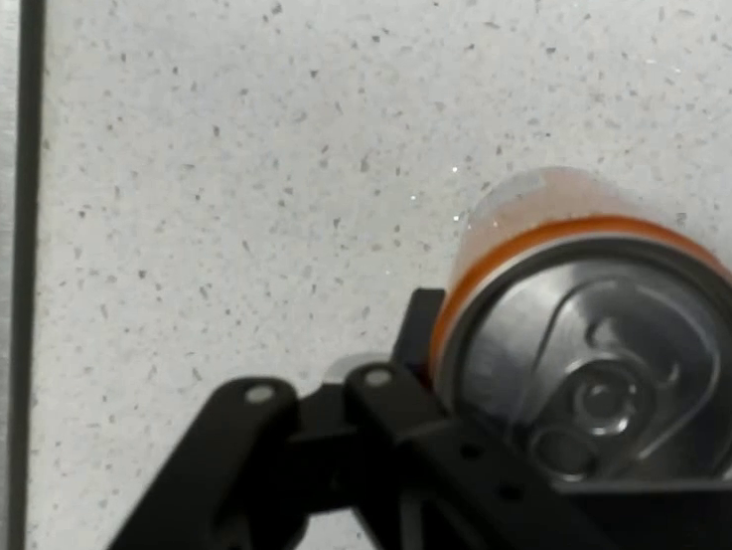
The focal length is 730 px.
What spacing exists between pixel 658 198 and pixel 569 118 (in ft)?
0.114

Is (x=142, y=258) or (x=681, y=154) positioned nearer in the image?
(x=681, y=154)

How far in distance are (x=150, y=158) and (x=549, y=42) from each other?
12.8 cm

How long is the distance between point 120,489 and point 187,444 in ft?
0.572

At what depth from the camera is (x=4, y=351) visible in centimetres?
25.9

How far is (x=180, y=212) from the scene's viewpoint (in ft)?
0.782

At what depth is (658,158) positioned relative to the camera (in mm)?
203

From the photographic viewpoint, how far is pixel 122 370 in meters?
0.255

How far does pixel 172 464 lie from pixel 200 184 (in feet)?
0.472

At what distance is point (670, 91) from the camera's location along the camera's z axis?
0.198m

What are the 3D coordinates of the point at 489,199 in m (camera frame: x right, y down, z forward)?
(0.035, -0.021, 0.204)

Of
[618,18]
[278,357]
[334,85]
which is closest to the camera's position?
[618,18]

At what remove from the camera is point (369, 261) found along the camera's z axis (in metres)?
0.228

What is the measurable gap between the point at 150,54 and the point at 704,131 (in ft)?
0.549

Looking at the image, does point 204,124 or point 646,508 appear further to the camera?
point 204,124

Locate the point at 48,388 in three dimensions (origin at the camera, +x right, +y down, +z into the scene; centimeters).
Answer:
(-10.8, 3.9, 26.3)

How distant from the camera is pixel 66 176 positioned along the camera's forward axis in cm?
24.4

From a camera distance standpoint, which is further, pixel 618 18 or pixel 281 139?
pixel 281 139

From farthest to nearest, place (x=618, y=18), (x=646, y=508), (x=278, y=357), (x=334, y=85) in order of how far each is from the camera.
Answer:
(x=278, y=357)
(x=334, y=85)
(x=618, y=18)
(x=646, y=508)

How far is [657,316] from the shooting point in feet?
0.366

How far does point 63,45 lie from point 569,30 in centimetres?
15.6

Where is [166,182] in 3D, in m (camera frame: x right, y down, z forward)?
(-0.063, -0.030, 0.237)

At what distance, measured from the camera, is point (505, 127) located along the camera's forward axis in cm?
21.0
